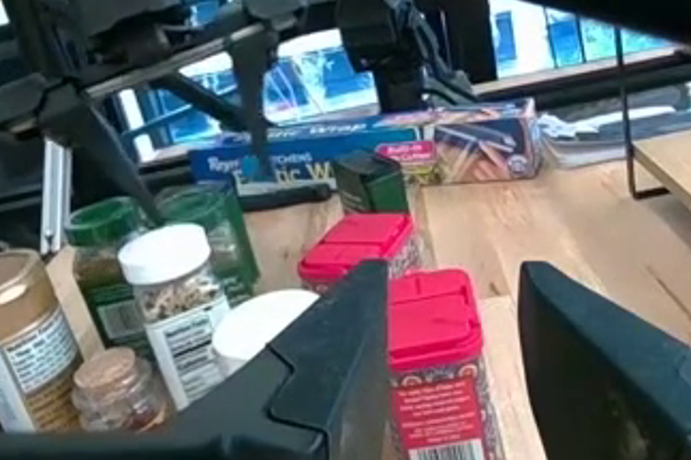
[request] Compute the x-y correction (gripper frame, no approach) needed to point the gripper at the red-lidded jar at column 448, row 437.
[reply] 0.012 meters right and 0.144 meters down.
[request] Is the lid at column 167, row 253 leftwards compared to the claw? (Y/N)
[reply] Y.
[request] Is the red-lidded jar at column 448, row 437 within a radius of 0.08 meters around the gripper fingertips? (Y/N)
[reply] N.
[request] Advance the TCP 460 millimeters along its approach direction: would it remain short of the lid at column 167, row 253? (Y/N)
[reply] N.
